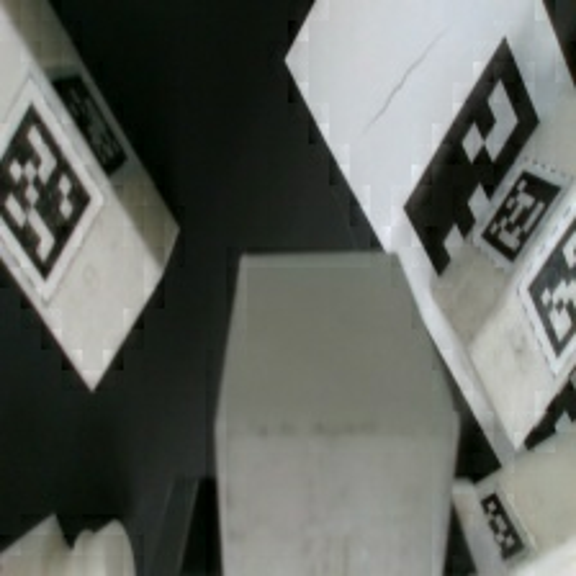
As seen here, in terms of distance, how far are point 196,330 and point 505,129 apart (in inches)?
4.85

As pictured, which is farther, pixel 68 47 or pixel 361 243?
pixel 361 243

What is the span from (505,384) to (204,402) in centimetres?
10.8

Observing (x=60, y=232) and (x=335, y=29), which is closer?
(x=60, y=232)

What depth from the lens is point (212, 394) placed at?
15.9 centimetres

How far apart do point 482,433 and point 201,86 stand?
139 millimetres

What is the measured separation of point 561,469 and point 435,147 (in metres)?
0.092

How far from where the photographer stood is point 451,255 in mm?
159

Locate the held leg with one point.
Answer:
(340,412)

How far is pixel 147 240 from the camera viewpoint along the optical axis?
117mm

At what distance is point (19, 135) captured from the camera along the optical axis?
0.106 metres

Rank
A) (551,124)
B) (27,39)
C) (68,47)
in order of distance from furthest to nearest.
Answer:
1. (551,124)
2. (68,47)
3. (27,39)

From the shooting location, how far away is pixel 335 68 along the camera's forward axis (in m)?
0.142

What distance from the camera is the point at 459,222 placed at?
0.515 feet

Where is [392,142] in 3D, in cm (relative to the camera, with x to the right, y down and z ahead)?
(3.7, -2.9, 14.9)

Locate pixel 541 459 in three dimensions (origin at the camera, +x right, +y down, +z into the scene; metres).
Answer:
(0.106, 0.042, 0.173)

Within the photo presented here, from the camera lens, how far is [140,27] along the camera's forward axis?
134mm

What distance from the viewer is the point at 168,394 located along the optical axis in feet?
0.516
